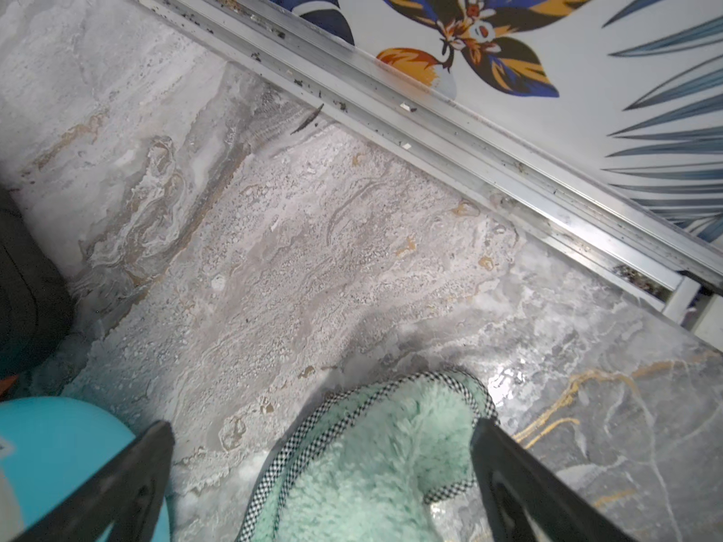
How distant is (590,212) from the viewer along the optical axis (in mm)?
187

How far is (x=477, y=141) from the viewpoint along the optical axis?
192mm

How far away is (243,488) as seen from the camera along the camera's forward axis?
18.1 centimetres

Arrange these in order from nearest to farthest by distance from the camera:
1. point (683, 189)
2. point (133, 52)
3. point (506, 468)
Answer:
point (506, 468) < point (683, 189) < point (133, 52)

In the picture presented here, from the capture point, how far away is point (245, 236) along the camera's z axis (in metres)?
0.193

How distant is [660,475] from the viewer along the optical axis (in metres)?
0.180

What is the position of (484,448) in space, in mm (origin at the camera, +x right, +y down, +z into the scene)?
(35, 48, 94)

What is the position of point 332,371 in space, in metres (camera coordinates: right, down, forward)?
(-0.019, 0.057, 0.184)

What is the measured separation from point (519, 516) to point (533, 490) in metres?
0.013

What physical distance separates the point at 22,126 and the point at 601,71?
0.374 meters

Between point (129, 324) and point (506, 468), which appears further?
point (129, 324)

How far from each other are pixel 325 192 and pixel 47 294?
0.190 meters

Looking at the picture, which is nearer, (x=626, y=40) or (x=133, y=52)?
(x=626, y=40)

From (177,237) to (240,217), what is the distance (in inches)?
1.84

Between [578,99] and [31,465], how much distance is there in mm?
292

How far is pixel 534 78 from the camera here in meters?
0.161

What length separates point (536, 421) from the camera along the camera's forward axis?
0.595 ft

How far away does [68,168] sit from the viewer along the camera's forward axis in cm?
20.2

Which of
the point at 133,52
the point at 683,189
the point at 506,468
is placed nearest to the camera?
the point at 506,468

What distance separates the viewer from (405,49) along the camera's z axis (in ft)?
0.592

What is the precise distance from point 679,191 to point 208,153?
26.9 centimetres

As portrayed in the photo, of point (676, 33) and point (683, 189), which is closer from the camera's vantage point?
point (676, 33)

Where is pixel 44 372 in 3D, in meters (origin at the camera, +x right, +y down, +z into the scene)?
(-0.227, 0.068, 0.192)
